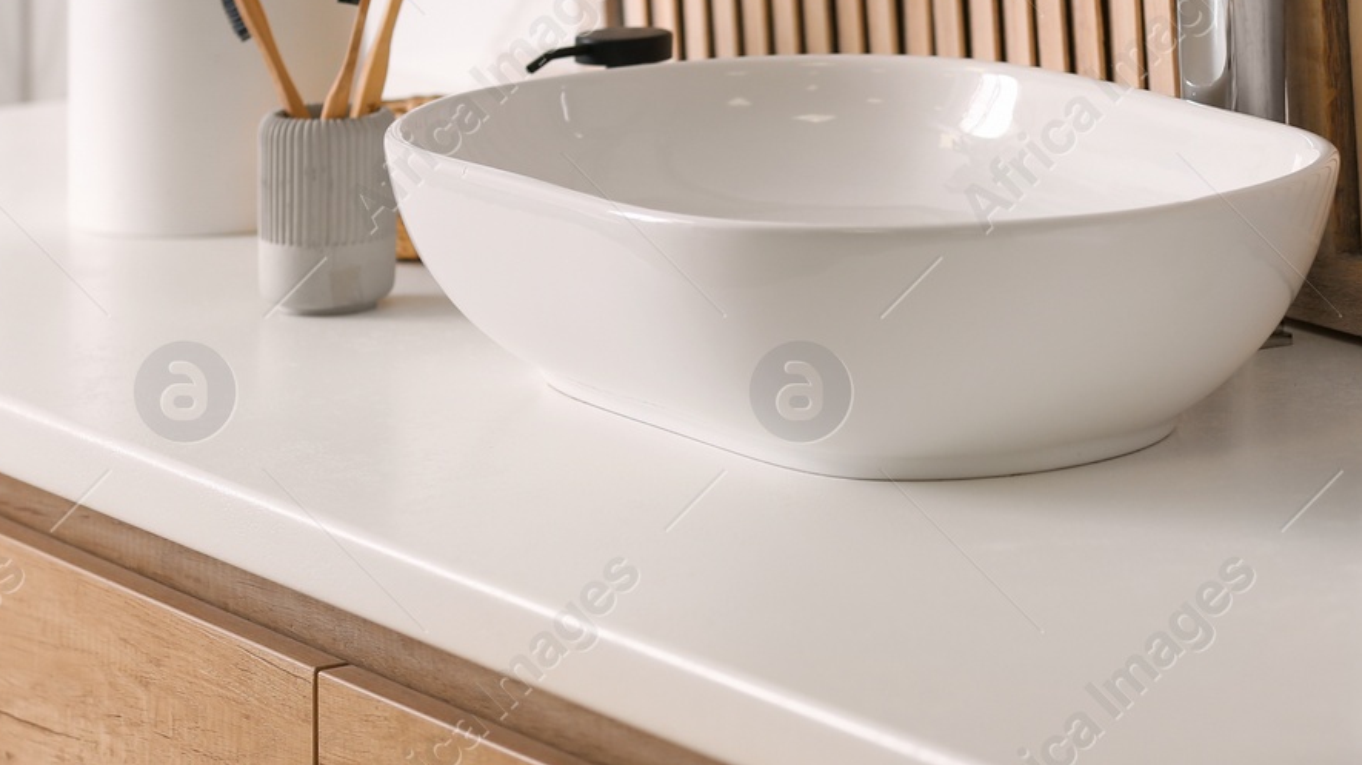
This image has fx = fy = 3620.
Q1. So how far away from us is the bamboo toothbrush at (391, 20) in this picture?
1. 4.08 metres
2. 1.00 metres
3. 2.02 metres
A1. 3

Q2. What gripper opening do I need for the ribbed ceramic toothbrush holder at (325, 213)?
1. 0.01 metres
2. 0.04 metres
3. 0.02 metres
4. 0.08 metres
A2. 4

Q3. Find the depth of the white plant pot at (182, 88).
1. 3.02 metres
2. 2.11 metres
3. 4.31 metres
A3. 2

